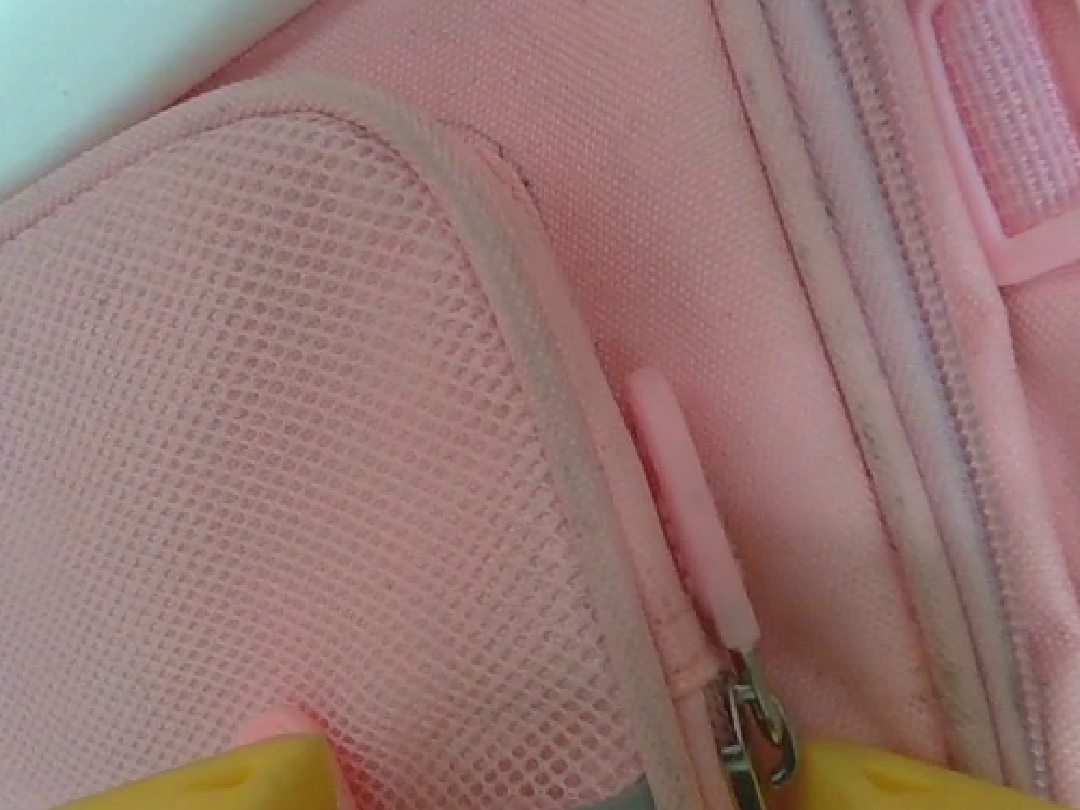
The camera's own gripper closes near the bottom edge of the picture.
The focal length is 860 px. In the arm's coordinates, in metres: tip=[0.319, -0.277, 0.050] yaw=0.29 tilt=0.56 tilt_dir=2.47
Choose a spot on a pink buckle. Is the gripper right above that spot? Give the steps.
Pink buckle: at (1065, 124)
Spot straight below the gripper: (559, 776)
Gap right in the image ≈ 0.049 m
Gap up in the image ≈ 0.067 m
Image right, in the arm's axes = (cos(yaw), sin(yaw)) = (cos(0.29), sin(0.29)) = (0.958, 0.286)
Image up, in the arm's axes = (-sin(yaw), cos(yaw)) = (-0.286, 0.958)
Move = gap right * image right + gap up * image up = 0.049 * (0.958, 0.286) + 0.067 * (-0.286, 0.958) = (0.028, 0.078) m
Target = tip + move = (0.319, -0.277) + (0.028, 0.078) = (0.347, -0.199) m
Distance to move = sqrt(0.028^2 + 0.078^2) = 0.083 m
Lined up (within 0.02 m)? 0.083 >= 0.02, so no
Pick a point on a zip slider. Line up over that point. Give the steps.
Zip slider: at (754, 718)
Spot straight below the gripper: (559, 776)
Gap right in the image ≈ 0.021 m
Gap up in the image ≈ 0.007 m
Image right, in the arm's axes = (cos(yaw), sin(yaw)) = (cos(0.29), sin(0.29)) = (0.958, 0.286)
Image up, in the arm's axes = (-sin(yaw), cos(yaw)) = (-0.286, 0.958)
Move = gap right * image right + gap up * image up = 0.021 * (0.958, 0.286) + 0.007 * (-0.286, 0.958) = (0.018, 0.013) m
Target = tip + move = (0.319, -0.277) + (0.018, 0.013) = (0.337, -0.264) m
Distance to move = sqrt(0.018^2 + 0.013^2) = 0.022 m
Already lined up (within 0.02 m)? 0.022 >= 0.02, so no
